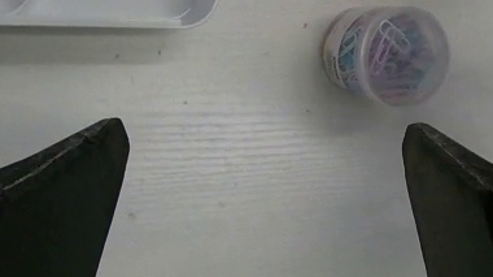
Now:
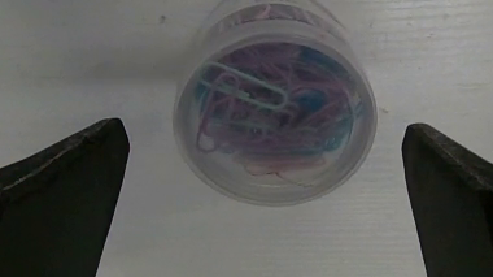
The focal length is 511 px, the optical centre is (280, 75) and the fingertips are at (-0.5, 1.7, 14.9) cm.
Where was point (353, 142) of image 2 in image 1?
[434, 76]
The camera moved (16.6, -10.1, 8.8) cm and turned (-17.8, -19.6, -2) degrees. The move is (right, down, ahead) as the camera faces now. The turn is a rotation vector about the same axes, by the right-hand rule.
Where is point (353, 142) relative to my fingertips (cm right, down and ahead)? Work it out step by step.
Match in image 1: (434, 76)
Lens distortion: small
With the camera's turn undone = (434, 76) rotated by (17.8, 19.6, 2) degrees = (677, -95)
Disparity in x = 677 - 353 = 324 px
Pixels from centre = 677 - 280 = 397 px
Depth = (focal length * move right - pixels from centre * move ahead) / disparity = (511 * 16.6 - 397 * 8.8) / 324 = (8482.6 - 3493.6) / 324 = 4989 / 324 = 15.4 cm
Right of the camera = (x - centre x) * depth / focal length = (353 - 280) * 15.4 / 511 = 2.2 cm
Down from the camera = (y - centre y) * depth / focal length = (142 - 75) * 15.4 / 511 = 2.0 cm
From the fingertips = (right, down, depth) - fingertips = (2.2, 2.0, 15.4) - (-0.5, 1.7, 14.9) = (2.7, 0.3, 0.5) cm
If I closed now, would that point be between the fingertips? maybe
